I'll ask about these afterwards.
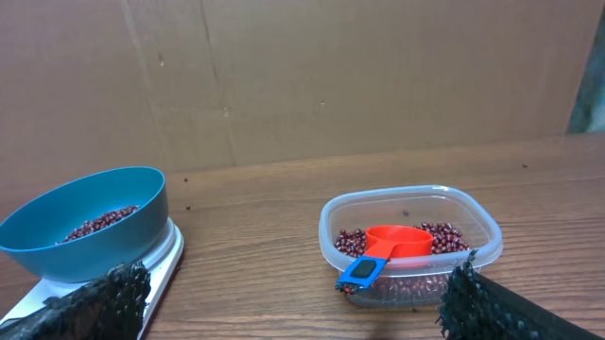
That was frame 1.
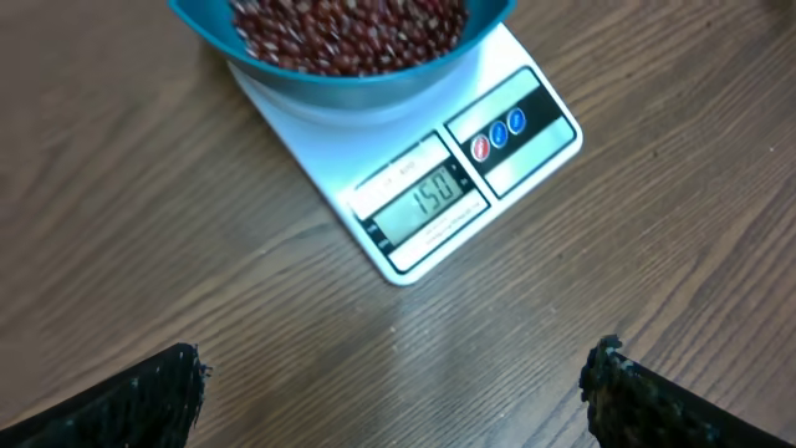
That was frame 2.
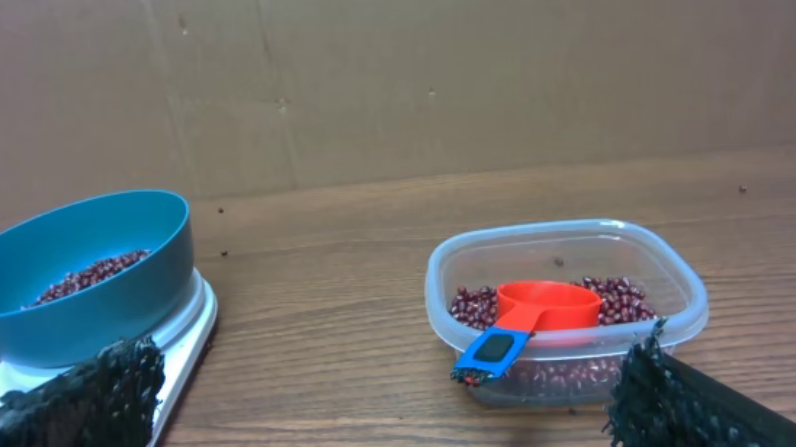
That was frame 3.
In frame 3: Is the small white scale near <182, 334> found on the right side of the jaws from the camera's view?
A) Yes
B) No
B) No
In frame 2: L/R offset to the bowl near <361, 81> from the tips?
0.5 inches left
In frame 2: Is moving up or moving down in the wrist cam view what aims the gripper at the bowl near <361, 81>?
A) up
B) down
A) up
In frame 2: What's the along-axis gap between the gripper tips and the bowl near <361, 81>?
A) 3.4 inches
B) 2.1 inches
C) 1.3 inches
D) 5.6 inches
A) 3.4 inches
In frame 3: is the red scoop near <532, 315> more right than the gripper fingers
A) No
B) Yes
B) Yes
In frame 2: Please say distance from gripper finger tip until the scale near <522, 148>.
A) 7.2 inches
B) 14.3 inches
A) 7.2 inches
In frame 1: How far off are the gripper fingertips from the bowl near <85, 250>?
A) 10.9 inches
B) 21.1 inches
A) 10.9 inches
